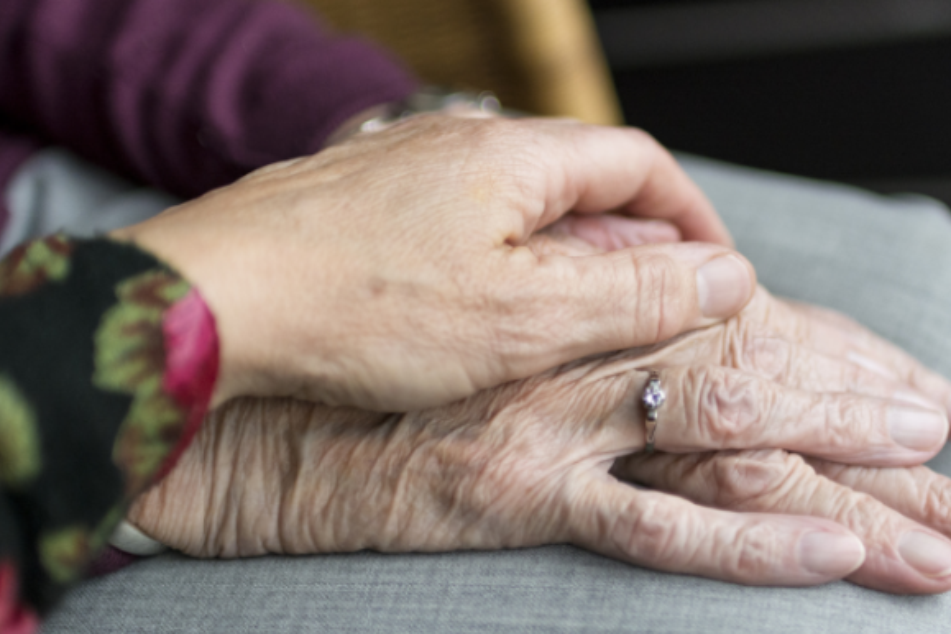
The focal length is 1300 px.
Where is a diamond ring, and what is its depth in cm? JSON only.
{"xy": [652, 408], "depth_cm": 30.5}
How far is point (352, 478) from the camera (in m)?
0.306
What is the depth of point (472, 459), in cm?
30.3
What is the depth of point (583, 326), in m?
0.301
